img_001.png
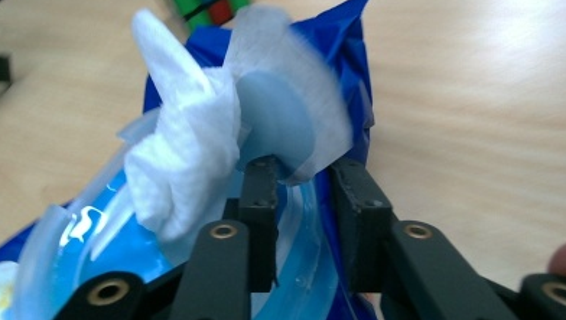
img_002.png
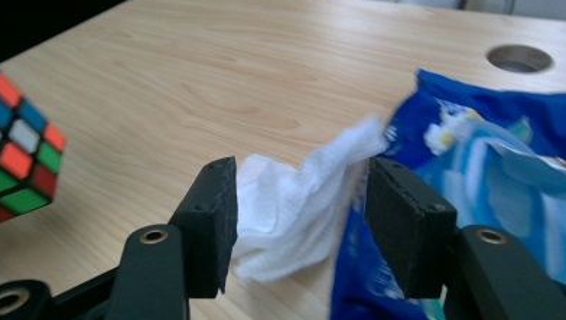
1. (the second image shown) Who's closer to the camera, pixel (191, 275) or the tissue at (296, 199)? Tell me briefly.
Comparing pixel (191, 275) with the tissue at (296, 199), the nearer to the camera is pixel (191, 275).
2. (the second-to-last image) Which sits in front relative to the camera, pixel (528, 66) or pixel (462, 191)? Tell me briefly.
From the camera's viewpoint, the closer of pixel (528, 66) and pixel (462, 191) is pixel (462, 191).
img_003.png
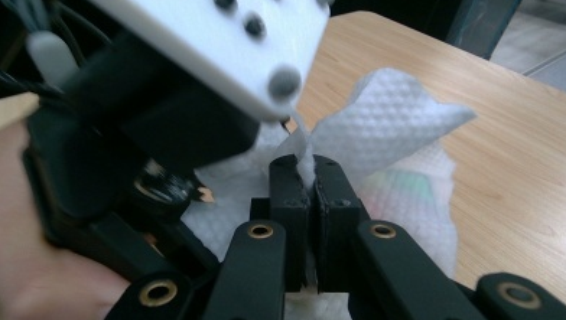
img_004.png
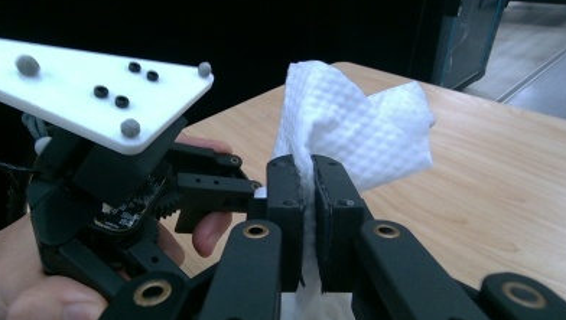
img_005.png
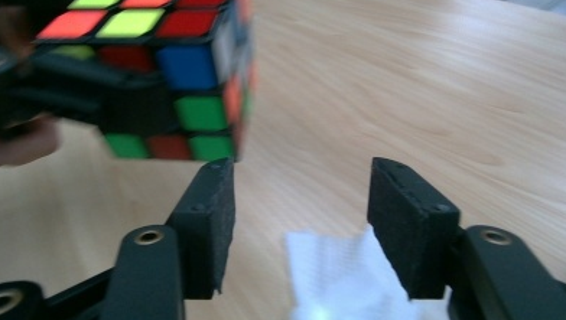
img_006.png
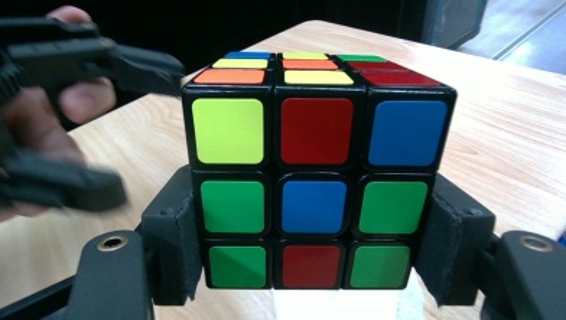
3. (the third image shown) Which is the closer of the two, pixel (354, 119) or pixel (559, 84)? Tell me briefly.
Of pixel (354, 119) and pixel (559, 84), nearest the camera position is pixel (354, 119).
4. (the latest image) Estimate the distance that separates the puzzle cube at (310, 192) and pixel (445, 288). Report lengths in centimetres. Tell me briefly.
The 3D distance between the puzzle cube at (310, 192) and pixel (445, 288) comes to 3.8cm.
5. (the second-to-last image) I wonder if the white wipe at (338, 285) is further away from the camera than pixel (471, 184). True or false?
false
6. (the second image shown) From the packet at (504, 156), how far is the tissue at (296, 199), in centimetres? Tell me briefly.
Measured in 3D, the distance from the packet at (504, 156) to the tissue at (296, 199) is 10.1cm.
